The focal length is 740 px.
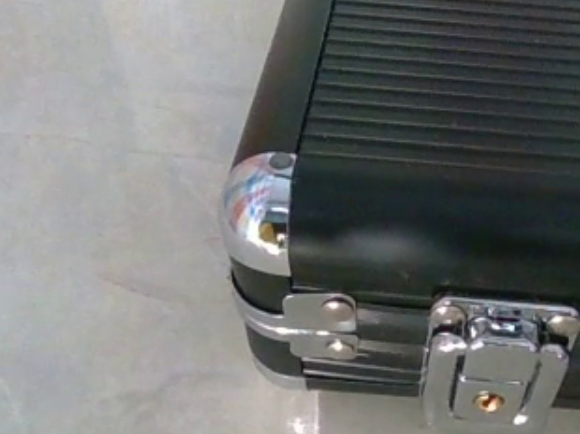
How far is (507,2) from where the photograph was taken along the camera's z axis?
6.21 inches

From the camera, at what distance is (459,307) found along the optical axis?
0.123 meters

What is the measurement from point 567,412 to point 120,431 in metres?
0.102

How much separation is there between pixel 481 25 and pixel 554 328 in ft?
0.219

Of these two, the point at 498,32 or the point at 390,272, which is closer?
the point at 390,272

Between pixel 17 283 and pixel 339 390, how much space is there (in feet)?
0.306

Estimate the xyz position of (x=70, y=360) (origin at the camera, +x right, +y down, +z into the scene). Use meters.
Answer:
(-0.052, 0.035, 0.184)

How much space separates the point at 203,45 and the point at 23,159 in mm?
74

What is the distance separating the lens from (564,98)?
0.135 metres

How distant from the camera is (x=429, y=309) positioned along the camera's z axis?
0.423 ft

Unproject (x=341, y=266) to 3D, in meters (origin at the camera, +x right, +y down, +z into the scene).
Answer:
(0.009, 0.008, 0.124)

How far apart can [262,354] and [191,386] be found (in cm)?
2.7

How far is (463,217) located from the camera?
0.119 meters

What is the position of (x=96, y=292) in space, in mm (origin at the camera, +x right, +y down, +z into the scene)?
(-49, 20, 196)

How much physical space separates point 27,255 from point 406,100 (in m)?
0.120

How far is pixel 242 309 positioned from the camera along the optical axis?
0.477 ft

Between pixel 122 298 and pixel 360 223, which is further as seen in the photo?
pixel 122 298

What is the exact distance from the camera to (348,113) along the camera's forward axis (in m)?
0.136

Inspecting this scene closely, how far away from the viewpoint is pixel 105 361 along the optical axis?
182 millimetres

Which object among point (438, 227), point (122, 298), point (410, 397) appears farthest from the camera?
point (122, 298)

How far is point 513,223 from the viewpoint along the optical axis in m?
0.118

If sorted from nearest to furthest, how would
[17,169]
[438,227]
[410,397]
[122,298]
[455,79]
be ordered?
[438,227] < [455,79] < [410,397] < [122,298] < [17,169]

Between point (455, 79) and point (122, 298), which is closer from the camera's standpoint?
point (455, 79)
